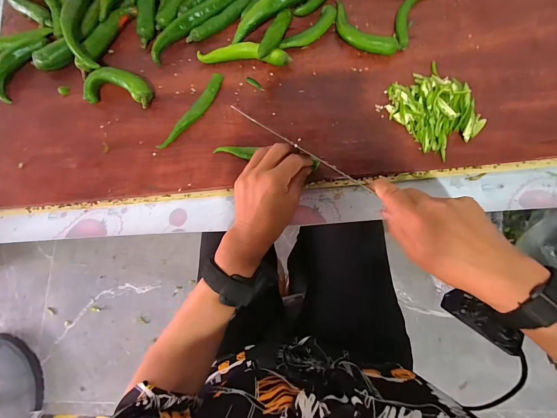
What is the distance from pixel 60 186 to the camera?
38.3 centimetres

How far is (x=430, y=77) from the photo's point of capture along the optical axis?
385 millimetres

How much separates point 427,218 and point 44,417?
4.460 feet

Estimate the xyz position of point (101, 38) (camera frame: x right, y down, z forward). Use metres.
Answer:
(-0.268, -0.257, 0.411)

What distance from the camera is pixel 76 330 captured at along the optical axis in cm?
100.9

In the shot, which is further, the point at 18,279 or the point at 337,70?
the point at 18,279

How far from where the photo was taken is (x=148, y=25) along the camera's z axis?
0.41 meters

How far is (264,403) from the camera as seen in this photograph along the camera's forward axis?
9.87 inches

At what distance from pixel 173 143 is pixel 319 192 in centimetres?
21.1

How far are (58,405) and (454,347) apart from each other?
1.33 metres

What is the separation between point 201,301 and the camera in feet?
1.05

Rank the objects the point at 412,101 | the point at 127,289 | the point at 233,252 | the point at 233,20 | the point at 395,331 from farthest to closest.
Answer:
the point at 127,289, the point at 395,331, the point at 233,20, the point at 412,101, the point at 233,252

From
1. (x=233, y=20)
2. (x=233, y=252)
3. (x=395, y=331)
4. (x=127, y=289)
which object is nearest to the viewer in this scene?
(x=233, y=252)

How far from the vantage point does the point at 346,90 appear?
397 mm

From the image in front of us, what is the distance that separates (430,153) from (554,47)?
0.22 metres

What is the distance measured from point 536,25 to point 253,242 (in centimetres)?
47.1

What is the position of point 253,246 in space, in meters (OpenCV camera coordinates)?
(-0.029, 0.041, 0.328)

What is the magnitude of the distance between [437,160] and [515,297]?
184mm

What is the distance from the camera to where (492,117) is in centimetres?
38.0

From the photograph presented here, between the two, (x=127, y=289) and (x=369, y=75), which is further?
(x=127, y=289)

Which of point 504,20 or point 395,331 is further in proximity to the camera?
point 395,331

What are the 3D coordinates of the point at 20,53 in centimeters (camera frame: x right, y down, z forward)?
(-38.6, -23.2, 40.2)

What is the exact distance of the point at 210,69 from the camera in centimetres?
41.1
